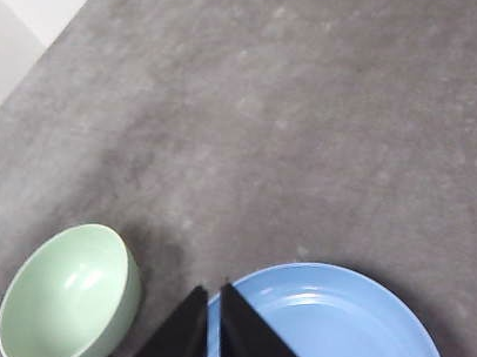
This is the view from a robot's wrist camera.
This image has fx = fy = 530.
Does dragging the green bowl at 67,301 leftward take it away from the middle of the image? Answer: yes
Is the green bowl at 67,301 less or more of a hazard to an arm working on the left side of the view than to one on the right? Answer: more
